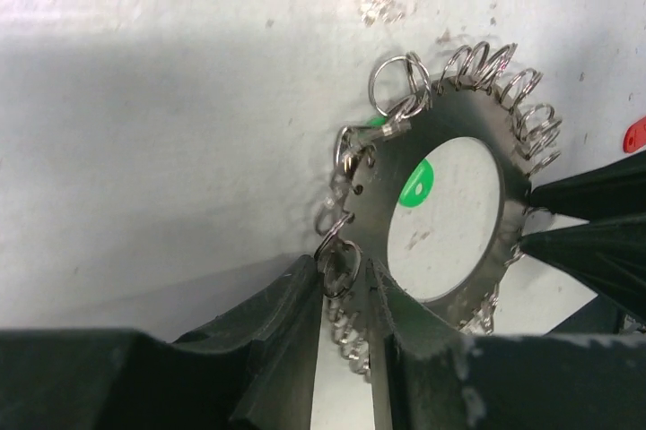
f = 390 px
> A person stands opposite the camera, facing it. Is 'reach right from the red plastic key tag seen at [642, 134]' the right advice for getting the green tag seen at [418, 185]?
yes
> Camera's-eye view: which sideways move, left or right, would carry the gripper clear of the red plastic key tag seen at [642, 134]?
left
